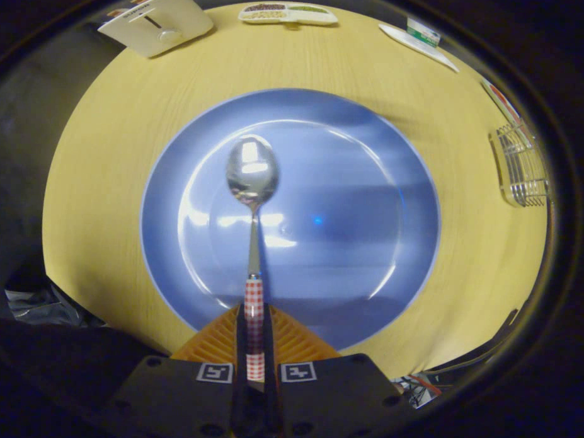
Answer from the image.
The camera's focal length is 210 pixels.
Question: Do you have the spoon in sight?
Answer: yes

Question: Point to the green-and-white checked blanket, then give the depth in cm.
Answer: not visible

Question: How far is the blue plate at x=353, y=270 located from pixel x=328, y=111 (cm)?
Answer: 13.4 cm

